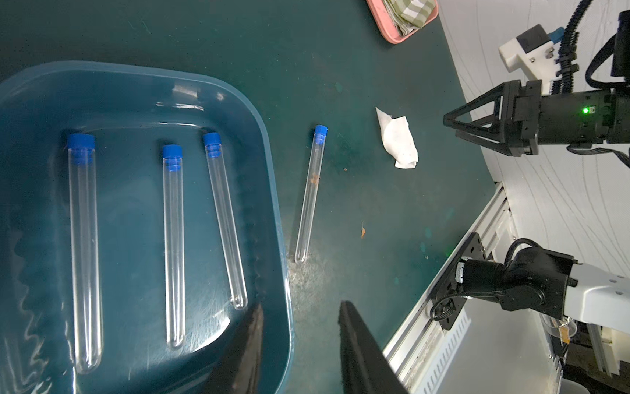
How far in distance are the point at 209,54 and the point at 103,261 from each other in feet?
0.653

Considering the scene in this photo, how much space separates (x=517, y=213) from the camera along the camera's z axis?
662 millimetres

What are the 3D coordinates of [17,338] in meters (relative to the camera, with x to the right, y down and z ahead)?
(-0.172, 0.077, 0.138)

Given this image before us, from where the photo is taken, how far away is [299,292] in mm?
287

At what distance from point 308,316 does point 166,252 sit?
168 mm

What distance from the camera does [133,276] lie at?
194 mm

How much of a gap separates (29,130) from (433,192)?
511 mm

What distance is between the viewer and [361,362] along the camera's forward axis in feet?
0.232

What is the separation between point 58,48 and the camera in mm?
173

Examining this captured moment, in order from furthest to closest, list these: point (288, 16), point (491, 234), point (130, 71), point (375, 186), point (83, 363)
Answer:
1. point (491, 234)
2. point (375, 186)
3. point (288, 16)
4. point (83, 363)
5. point (130, 71)

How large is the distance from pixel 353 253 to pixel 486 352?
0.402 meters

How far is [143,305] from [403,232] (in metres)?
0.349

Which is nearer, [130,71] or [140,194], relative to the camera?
[130,71]

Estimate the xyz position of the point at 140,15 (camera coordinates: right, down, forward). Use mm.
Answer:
(-158, -154, 206)

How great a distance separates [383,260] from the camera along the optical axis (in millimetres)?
374

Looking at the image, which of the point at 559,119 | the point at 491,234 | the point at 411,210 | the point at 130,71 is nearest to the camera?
the point at 130,71

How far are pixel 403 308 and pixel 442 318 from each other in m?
0.095

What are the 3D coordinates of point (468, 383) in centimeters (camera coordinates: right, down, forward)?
(26.9, 30.6, 47.5)

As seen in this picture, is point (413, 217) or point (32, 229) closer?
point (32, 229)

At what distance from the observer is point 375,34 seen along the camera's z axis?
1.317 ft

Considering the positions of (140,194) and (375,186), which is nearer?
(140,194)

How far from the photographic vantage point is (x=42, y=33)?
168mm

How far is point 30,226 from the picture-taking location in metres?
0.150
